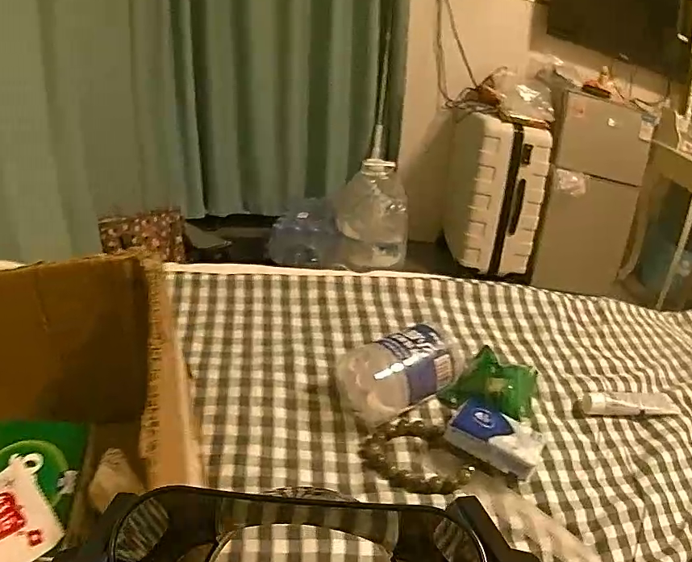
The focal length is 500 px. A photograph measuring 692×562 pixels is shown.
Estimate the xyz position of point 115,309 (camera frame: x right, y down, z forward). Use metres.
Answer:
(-0.145, 0.014, 0.291)

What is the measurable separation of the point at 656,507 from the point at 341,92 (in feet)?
6.32

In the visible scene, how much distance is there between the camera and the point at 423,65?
6.134 ft

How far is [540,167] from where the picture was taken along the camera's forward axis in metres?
1.63

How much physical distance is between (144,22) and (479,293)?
5.349 feet

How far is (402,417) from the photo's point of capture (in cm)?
39.1

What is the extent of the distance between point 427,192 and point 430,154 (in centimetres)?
16.7

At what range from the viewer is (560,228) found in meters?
1.73

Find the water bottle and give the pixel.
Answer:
[400, 370]

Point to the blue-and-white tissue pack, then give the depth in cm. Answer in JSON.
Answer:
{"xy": [493, 439], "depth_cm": 33.8}

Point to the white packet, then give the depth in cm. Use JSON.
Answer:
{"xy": [2, 523], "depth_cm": 18.0}

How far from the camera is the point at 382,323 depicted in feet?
1.58

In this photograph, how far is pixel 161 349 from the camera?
21.2 cm

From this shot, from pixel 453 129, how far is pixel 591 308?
1.51 m

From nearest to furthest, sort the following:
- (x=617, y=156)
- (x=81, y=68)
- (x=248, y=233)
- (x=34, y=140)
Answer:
(x=34, y=140)
(x=81, y=68)
(x=617, y=156)
(x=248, y=233)

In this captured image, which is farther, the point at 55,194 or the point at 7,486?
the point at 55,194

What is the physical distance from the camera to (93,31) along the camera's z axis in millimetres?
1195

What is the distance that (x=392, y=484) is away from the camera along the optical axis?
0.33 m

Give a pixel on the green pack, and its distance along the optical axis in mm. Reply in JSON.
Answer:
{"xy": [37, 459], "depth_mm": 222}

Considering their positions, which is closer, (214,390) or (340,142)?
(214,390)

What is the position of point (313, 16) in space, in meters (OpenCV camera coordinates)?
(-0.104, -1.090, 1.829)
